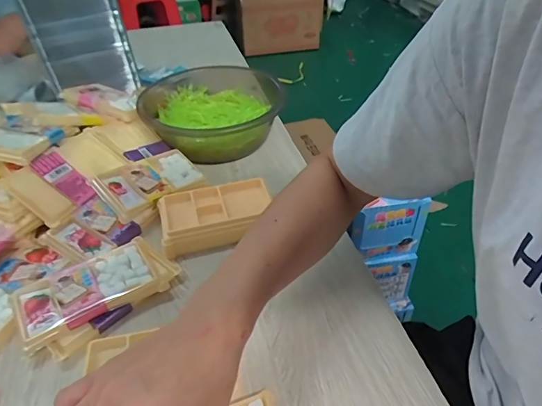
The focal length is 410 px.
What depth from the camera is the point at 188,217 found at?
0.529 m

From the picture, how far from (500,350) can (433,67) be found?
209 mm

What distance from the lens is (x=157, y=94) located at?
692 millimetres

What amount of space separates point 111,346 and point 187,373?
18.3 centimetres

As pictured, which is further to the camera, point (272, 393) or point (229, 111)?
point (229, 111)

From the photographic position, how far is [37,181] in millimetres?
498

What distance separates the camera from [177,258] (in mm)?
487

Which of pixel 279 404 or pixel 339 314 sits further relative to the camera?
pixel 339 314

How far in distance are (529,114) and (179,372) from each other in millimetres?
247

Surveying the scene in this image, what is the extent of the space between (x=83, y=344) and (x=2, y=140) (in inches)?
11.69

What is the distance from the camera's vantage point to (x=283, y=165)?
2.106 ft

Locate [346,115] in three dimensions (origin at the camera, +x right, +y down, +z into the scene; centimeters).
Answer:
(47.1, -54.1, 255.1)

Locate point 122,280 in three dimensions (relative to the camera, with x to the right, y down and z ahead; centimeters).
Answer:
(-15.3, 8.0, 43.2)

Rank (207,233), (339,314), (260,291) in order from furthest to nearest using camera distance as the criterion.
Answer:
(207,233) → (339,314) → (260,291)

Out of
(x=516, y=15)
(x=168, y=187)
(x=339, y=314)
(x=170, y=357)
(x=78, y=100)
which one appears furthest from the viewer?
(x=78, y=100)

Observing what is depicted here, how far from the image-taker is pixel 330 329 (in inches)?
15.91

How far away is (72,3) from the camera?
66.6 centimetres

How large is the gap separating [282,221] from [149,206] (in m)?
0.237

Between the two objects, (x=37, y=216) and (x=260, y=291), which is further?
(x=37, y=216)

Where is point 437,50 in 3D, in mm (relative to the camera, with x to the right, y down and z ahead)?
(109, -100, 266)

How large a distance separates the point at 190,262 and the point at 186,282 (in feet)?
0.093

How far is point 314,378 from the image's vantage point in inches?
14.40

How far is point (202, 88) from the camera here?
0.728 metres
